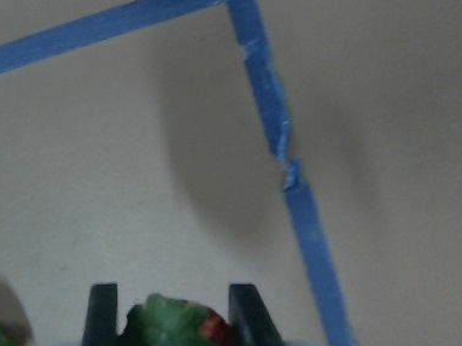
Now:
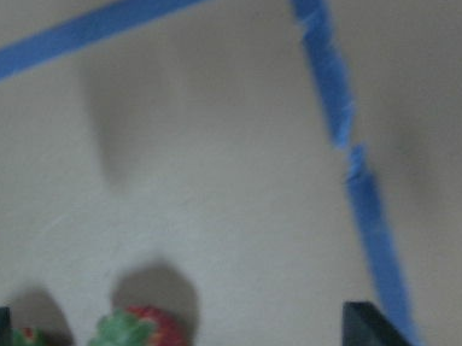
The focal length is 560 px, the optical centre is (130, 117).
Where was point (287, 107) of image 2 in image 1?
[229, 121]
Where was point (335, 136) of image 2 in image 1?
[274, 149]
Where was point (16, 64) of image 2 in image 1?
out of view
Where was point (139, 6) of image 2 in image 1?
[102, 26]
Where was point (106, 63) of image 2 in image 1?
[71, 75]
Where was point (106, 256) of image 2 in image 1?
[63, 251]
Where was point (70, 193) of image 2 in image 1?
[32, 192]
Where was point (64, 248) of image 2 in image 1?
[25, 243]
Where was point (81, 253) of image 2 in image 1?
[40, 248]
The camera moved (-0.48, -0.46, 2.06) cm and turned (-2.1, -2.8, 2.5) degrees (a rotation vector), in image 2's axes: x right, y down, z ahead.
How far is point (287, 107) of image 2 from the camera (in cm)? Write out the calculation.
Match in image 1: (229, 121)
Lens distortion: small
With the camera's turn undone = (229, 121) rotated by (2.1, 2.8, -2.5) degrees = (257, 95)
Disparity in x = 257 − 287 = -30 px
Pixels from centre = 257 − 130 = 127 px
Depth = (focal length × move right − pixels from centre × move ahead) ÷ disparity = (560 × (-0.48) − 127 × 2.06) ÷ (-30) = (-268.8 − 261.62) ÷ (-30) = -530.42 ÷ (-30) = 17.7 cm
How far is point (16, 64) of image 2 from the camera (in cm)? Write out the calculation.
Match in image 1: out of view, so can't triangulate
Depth by eye ≈ 18.9 cm
